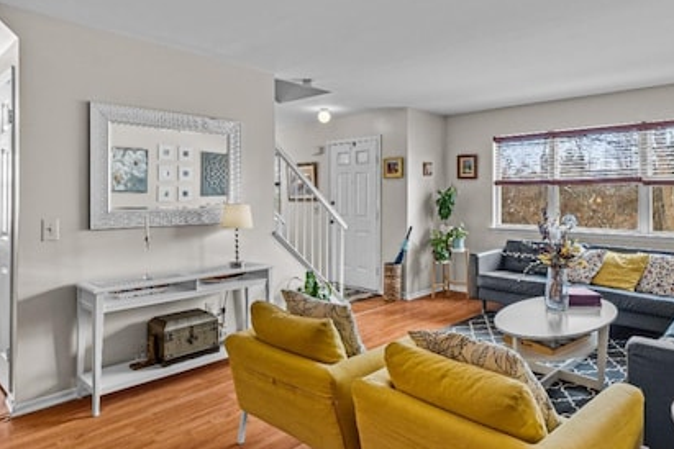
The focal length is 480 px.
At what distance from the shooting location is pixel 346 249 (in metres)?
6.75

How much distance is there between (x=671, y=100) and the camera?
4668 mm

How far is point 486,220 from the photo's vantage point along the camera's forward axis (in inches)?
243

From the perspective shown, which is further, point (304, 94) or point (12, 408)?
point (304, 94)

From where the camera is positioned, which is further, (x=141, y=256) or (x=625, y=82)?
(x=625, y=82)

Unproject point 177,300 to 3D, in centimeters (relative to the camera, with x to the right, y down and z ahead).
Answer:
(-125, 59, 383)

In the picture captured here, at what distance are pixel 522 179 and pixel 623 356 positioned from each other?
2550mm

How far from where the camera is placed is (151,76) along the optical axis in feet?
11.7

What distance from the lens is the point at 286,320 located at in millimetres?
2259

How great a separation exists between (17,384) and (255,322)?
5.84 feet

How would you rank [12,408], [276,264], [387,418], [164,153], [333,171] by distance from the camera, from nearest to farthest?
1. [387,418]
2. [12,408]
3. [164,153]
4. [276,264]
5. [333,171]

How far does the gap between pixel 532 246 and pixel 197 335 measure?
3.64 meters

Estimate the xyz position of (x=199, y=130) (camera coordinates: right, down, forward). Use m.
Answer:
(-1.11, -0.77, 3.84)

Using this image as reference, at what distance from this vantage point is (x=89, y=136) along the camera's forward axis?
3288mm

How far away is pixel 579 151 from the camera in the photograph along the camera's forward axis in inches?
211

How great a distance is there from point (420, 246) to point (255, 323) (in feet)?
13.4

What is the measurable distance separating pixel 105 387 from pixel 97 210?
1.17 m

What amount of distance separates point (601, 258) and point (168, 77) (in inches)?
172

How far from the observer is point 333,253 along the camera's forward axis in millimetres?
6171

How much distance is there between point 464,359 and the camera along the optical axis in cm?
170

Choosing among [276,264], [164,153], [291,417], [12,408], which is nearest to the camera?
[291,417]

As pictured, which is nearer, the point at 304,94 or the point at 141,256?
the point at 141,256

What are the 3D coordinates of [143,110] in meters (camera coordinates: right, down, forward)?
(-1.42, -0.84, 3.49)
